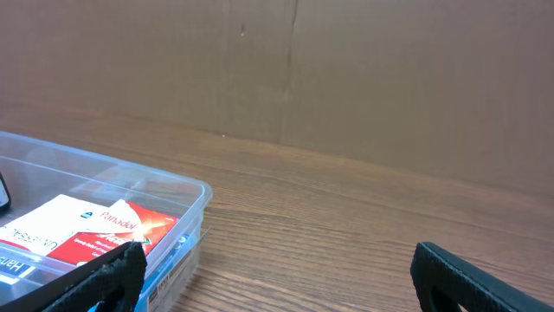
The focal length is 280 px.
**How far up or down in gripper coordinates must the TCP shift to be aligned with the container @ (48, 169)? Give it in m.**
Down by 0.085 meters

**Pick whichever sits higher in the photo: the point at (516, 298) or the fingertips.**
The fingertips

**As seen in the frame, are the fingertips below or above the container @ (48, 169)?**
Below

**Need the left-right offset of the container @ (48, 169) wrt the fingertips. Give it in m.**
Left by 0.274 meters

